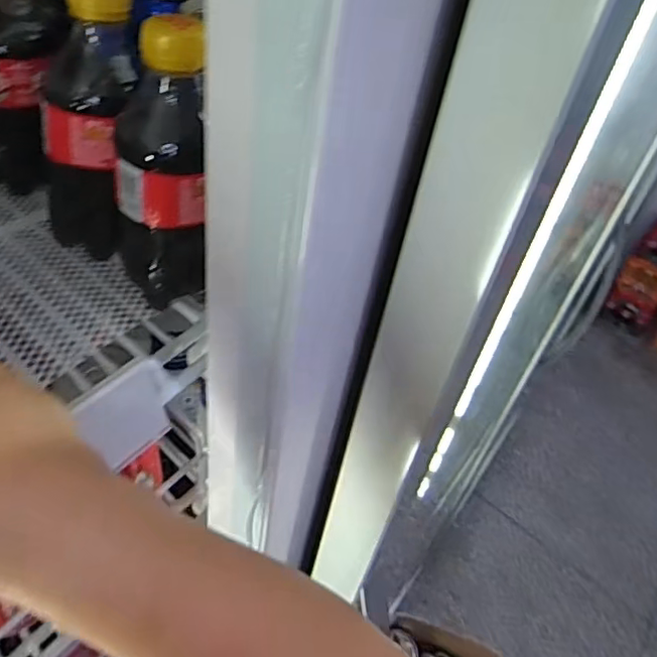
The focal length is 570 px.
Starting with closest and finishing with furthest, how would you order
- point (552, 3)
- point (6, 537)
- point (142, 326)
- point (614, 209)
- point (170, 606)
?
point (552, 3), point (6, 537), point (170, 606), point (142, 326), point (614, 209)

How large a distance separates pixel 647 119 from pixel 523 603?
1481mm

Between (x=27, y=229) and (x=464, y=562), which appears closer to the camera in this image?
(x=27, y=229)

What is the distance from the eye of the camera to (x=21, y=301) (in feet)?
1.045

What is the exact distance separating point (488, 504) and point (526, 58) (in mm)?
1876

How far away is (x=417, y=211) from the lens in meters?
0.210

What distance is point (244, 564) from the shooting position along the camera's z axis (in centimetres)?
26.7

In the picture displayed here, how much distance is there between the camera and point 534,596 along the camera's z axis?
1.788 meters

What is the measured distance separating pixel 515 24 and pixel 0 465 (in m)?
0.216

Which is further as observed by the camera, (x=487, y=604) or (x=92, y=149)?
(x=487, y=604)

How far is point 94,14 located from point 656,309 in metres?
2.599

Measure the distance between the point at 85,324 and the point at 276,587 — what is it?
164mm

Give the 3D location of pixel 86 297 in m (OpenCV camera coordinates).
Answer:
(-0.142, -0.021, 0.329)

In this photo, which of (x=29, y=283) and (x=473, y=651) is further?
(x=473, y=651)

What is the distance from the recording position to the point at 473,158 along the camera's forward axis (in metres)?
0.182

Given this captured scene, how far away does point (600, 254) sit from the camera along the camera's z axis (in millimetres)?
808

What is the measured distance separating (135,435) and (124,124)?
147mm

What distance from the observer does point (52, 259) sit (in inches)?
13.54

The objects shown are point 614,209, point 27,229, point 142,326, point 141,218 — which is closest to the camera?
point 141,218

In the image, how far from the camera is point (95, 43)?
26.7cm

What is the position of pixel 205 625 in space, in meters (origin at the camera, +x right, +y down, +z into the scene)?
(-0.047, 0.106, 0.239)

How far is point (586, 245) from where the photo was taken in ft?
2.650

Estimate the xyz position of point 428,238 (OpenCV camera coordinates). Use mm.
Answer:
(38, -37, 214)
